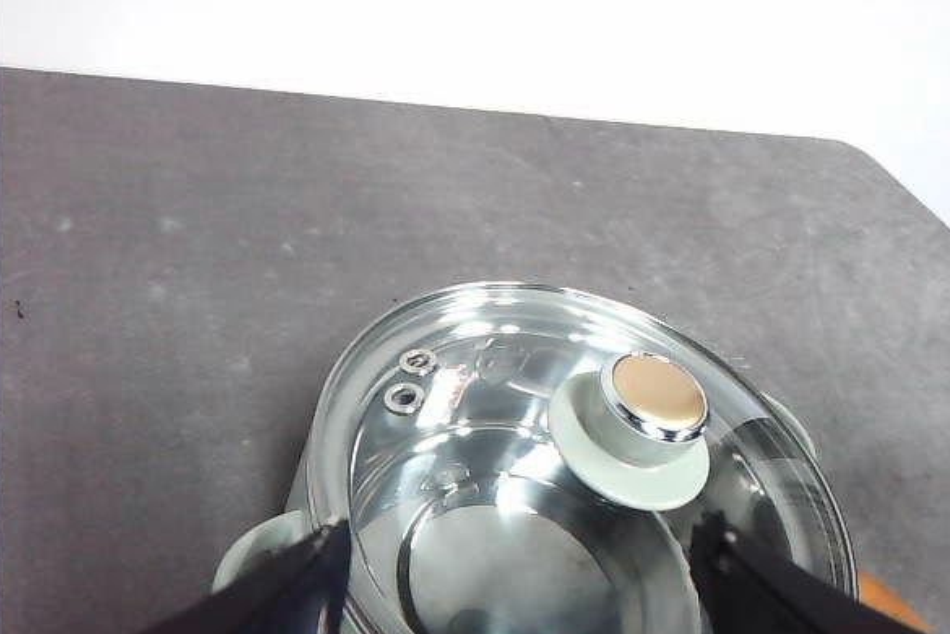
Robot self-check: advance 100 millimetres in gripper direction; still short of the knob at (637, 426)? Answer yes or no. Yes.
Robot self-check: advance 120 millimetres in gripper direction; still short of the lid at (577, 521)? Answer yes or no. Yes.
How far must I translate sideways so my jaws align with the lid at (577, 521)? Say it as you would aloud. Thirty-two millimetres to the right.
